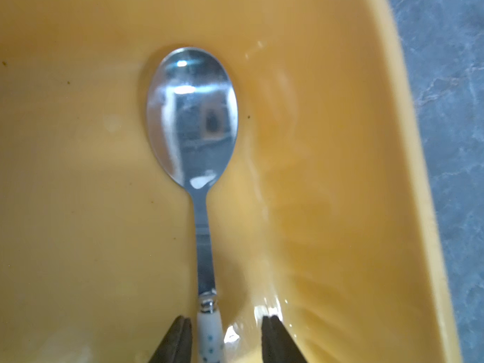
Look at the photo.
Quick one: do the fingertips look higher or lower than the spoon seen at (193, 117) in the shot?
lower

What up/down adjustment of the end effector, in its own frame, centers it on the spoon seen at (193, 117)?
7.0 centimetres up

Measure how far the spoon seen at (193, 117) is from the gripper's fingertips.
7.9 centimetres

